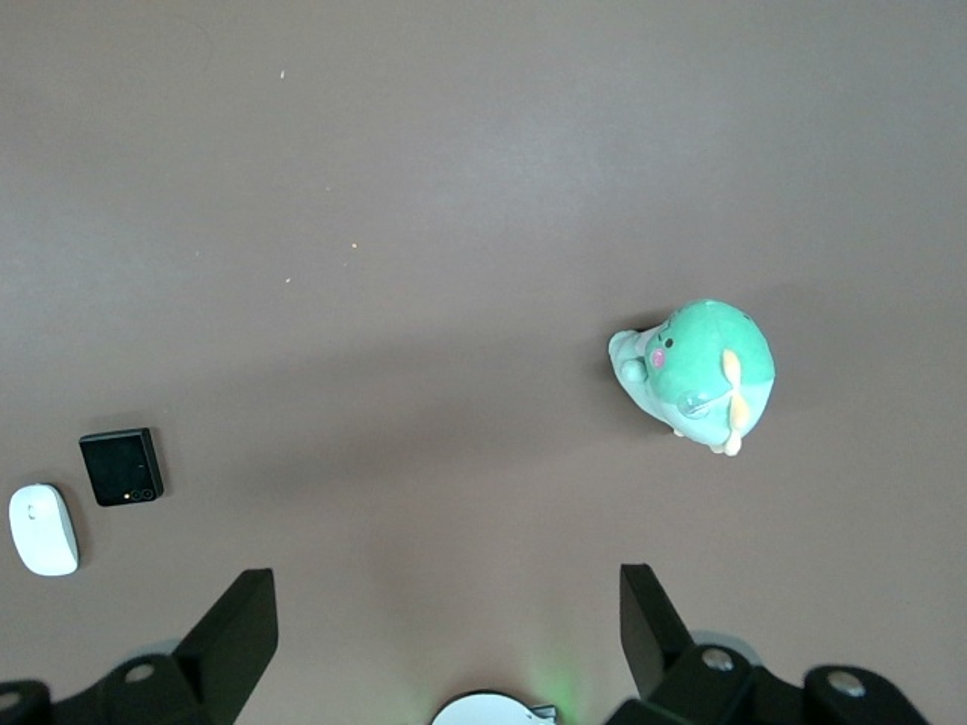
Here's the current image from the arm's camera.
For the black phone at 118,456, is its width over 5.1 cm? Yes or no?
Yes
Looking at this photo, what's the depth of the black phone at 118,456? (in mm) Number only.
649
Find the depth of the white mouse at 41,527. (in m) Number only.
0.660
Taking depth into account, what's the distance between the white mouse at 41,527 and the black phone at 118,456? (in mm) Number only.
127
